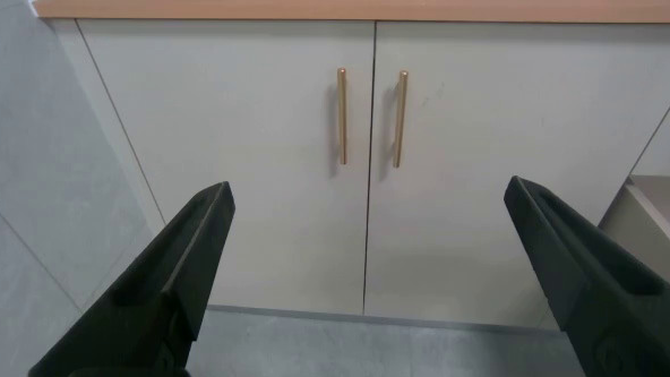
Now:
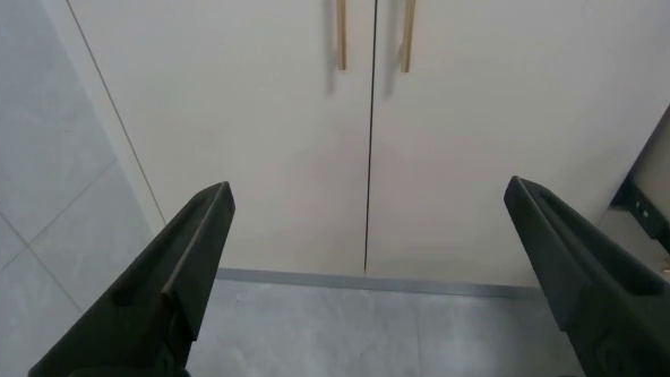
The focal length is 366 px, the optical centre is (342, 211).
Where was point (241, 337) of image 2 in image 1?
[253, 369]
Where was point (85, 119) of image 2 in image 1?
[119, 193]
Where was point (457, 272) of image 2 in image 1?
[445, 312]
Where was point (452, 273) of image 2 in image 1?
[440, 313]
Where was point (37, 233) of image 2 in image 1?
[84, 298]
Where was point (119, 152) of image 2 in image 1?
[146, 215]
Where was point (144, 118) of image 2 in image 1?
[170, 190]
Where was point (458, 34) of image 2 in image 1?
[441, 136]
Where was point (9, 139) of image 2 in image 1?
[63, 225]
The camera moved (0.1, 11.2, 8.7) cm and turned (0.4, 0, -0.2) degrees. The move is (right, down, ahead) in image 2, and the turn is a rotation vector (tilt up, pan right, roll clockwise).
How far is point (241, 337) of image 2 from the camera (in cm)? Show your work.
Same point in image 1: (253, 369)
Lens distortion: small
Without the rotation = (253, 369) rotated by (-0.4, 0, 0.2) degrees = (252, 372)
Parallax in y = 372 - 337 = 35 px
Pixels from centre = 372 - 211 = 161 px
Depth = (focal length * move down - pixels from centre * move ahead) / parallax = (366 * 11.2 - 161 * 8.7) / 35 = (4099.2 - 1400.7) / 35 = 2698.5 / 35 = 77.1 cm
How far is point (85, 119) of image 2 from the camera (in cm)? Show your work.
Same point in image 1: (119, 193)
Lens distortion: small
Without the rotation = (119, 193) rotated by (-0.4, 0, 0.2) degrees = (119, 195)
Parallax in y = 195 - 119 = 76 px
Pixels from centre = 195 - 211 = -16 px
Depth = (focal length * move down - pixels from centre * move ahead) / parallax = (366 * 11.2 - (-16) * 8.7) / 76 = (4099.2 - (-139.2)) / 76 = 4238.4 / 76 = 55.8 cm
